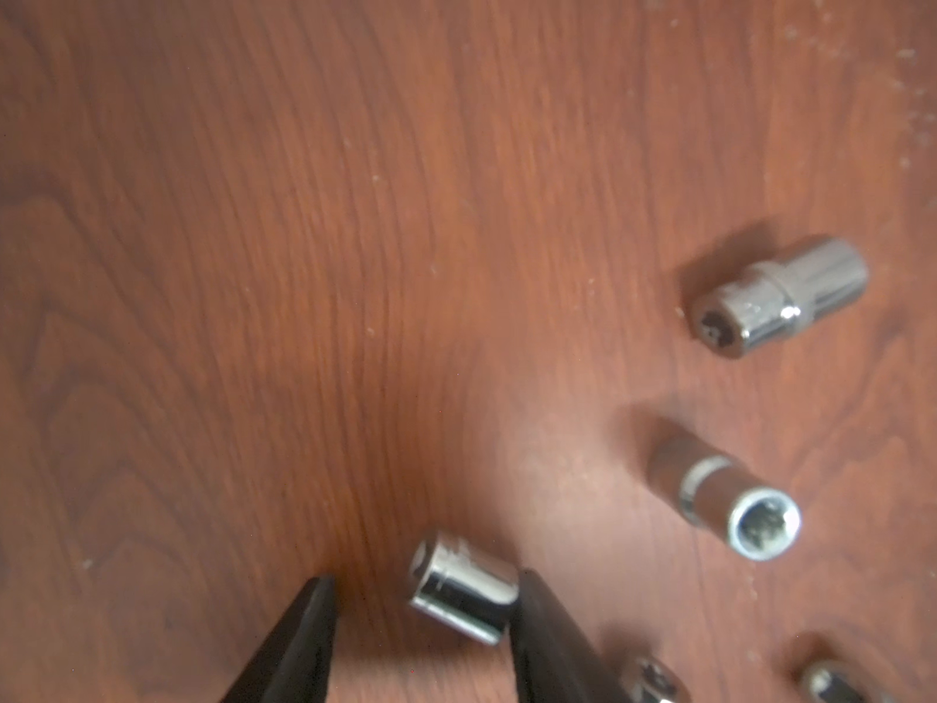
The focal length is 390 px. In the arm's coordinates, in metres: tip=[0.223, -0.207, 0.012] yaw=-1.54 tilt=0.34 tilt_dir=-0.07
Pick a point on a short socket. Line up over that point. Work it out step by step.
Short socket: pixel (465, 586)
Where the gripper would land: (427, 581)
Gap right in the picture: about 0.008 m
Gap up in the picture: about 0.004 m
Picture right, in the arm's axes = (cos(yaw), sin(yaw)) = (cos(-1.54), sin(-1.54)) = (0.031, -1.000)
Picture up, in the arm's axes = (-sin(yaw), cos(yaw)) = (1.000, 0.031)
Move = gap right * picture right + gap up * picture up = 0.008 * (0.031, -1.000) + 0.004 * (1.000, 0.031) = (0.004, -0.008) m
Goal = tip + move = (0.223, -0.207) + (0.004, -0.008) = (0.227, -0.215) m
Length of the move = sqrt(0.004^2 + (-0.008)^2) = 0.009 m
Already lined up (within 0.02 m)? 0.009 < 0.02, so yes
